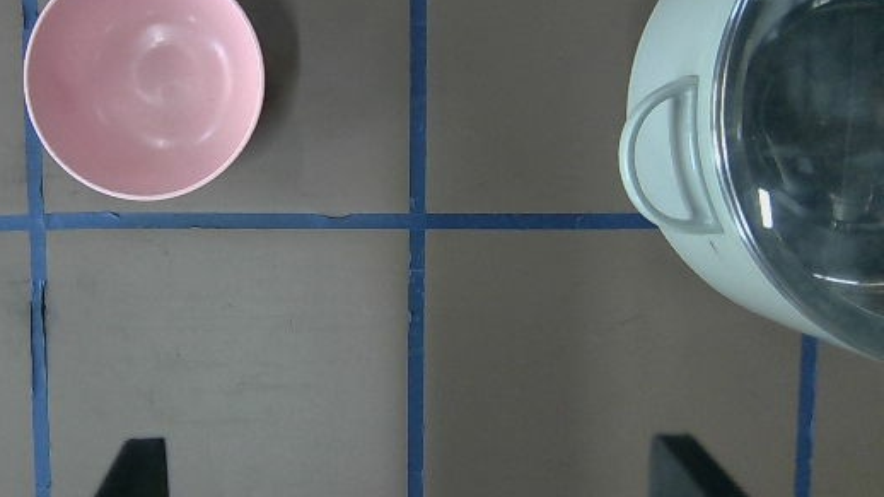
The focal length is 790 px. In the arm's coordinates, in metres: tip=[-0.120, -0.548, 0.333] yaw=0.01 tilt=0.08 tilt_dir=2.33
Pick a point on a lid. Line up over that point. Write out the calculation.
Lid: pixel (799, 99)
Going straight down, the gripper lands at: (391, 238)
Offset right in the image ~ 0.228 m
Offset up in the image ~ 0.082 m
Image right, in the arm's axes = (cos(yaw), sin(yaw)) = (cos(0.01), sin(0.01)) = (1.000, 0.010)
Image up, in the arm's axes = (-sin(yaw), cos(yaw)) = (-0.010, 1.000)
Move = offset right * image right + offset up * image up = 0.228 * (1.000, 0.010) + 0.082 * (-0.010, 1.000) = (0.227, 0.084) m
Target = tip + move = (-0.120, -0.548) + (0.227, 0.084) = (0.107, -0.464) m
Distance to move = sqrt(0.227**2 + 0.084**2) = 0.242 m
Lined up before the move (within 0.02 m)? 0.242 >= 0.02, so no
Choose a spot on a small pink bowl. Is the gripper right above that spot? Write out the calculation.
Small pink bowl: pixel (142, 65)
Going straight down, the gripper lands at: (391, 238)
Offset right in the image ~ -0.152 m
Offset up in the image ~ 0.108 m
Image right, in the arm's axes = (cos(yaw), sin(yaw)) = (cos(0.01), sin(0.01)) = (1.000, 0.010)
Image up, in the arm's axes = (-sin(yaw), cos(yaw)) = (-0.010, 1.000)
Move = offset right * image right + offset up * image up = -0.152 * (1.000, 0.010) + 0.108 * (-0.010, 1.000) = (-0.153, 0.106) m
Target = tip + move = (-0.120, -0.548) + (-0.153, 0.106) = (-0.273, -0.442) m
Distance to move = sqrt((-0.153)**2 + 0.106**2) = 0.186 m
Lined up (within 0.02 m)? 0.186 >= 0.02, so no
